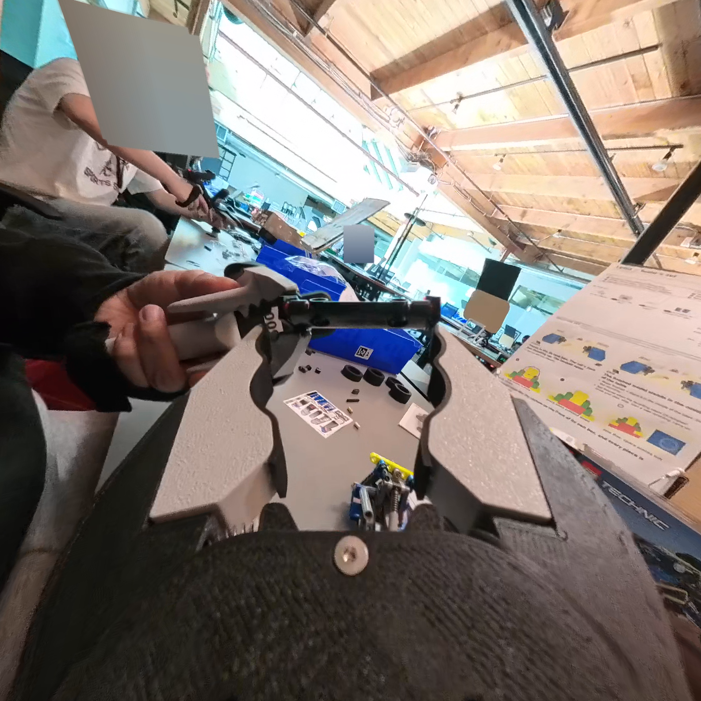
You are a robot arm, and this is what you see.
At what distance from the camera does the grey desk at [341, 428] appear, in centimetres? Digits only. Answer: 41.4
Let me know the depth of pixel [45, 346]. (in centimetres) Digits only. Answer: 22.8
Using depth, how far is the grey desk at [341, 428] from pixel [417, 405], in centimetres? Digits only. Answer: 28.7
